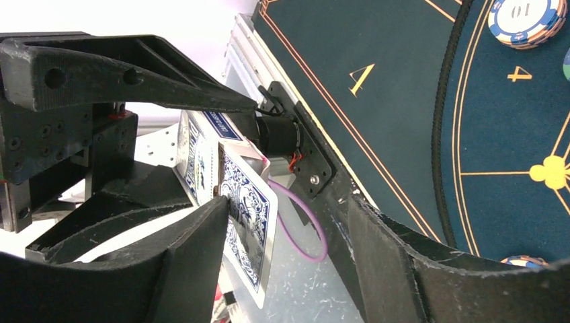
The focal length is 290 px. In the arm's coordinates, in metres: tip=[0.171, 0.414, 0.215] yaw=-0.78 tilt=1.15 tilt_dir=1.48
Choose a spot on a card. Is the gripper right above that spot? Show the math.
Card: at (248, 250)
Going straight down, the gripper lands at: (286, 217)
Error right in the image ≈ 0.001 m
Error up in the image ≈ -0.013 m
Image right, in the arm's axes = (cos(yaw), sin(yaw)) = (cos(-0.78), sin(-0.78)) = (0.711, -0.703)
Image up, in the arm's axes = (-sin(yaw), cos(yaw)) = (0.703, 0.711)
Move = error right × image right + error up × image up = 0.001 × (0.711, -0.703) + (-0.013) × (0.703, 0.711) = (-0.008, -0.010) m
New position = tip + move = (0.171, 0.414) + (-0.008, -0.010) = (0.163, 0.404) m
Length of the move = √((-0.008)² + (-0.010)²) = 0.013 m
Lined up (within 0.02 m)? 0.013 < 0.02, so yes
